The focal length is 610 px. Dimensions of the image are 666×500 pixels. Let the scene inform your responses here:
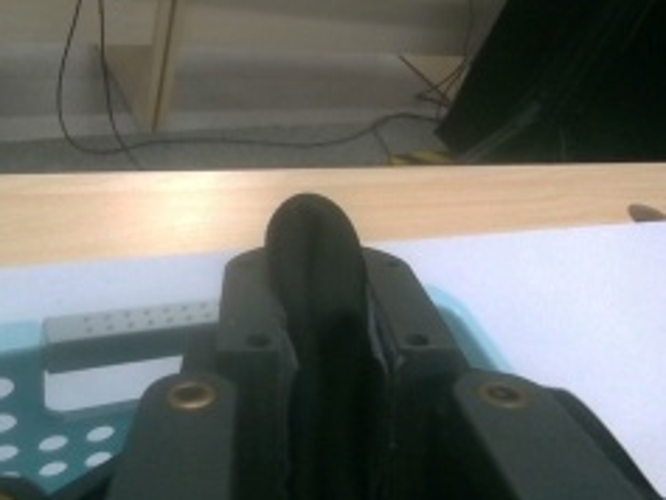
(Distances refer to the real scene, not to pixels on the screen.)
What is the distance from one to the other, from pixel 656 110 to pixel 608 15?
0.755 ft

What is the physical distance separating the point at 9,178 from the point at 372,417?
0.339m

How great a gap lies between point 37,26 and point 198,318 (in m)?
1.240

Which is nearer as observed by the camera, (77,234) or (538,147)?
(77,234)

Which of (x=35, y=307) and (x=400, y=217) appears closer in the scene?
(x=35, y=307)

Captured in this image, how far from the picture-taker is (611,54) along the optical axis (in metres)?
1.458

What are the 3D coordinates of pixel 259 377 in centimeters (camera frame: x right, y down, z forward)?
(-0.9, 1.6, 7.6)

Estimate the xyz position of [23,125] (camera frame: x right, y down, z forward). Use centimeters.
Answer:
(-73.5, -29.9, 137.1)

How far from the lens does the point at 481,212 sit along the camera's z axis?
49.1 centimetres

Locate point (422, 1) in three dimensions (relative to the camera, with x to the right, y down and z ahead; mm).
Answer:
(229, -656, 1662)

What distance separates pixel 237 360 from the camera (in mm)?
76

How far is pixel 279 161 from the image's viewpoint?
1.616 meters

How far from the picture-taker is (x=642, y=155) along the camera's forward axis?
4.704 ft

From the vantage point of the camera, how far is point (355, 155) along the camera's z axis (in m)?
1.760

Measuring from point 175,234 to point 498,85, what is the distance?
1.392 meters

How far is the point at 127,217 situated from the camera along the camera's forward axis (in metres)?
0.356

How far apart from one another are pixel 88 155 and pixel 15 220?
1.135 m

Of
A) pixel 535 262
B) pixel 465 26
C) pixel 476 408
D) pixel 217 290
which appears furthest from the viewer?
pixel 465 26

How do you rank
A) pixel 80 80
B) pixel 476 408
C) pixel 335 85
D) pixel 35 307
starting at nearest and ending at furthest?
pixel 476 408
pixel 35 307
pixel 80 80
pixel 335 85

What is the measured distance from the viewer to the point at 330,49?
163.2 centimetres

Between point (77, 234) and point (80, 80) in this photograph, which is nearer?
point (77, 234)

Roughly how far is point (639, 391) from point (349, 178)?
0.756ft

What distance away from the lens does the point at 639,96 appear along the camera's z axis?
1449 millimetres
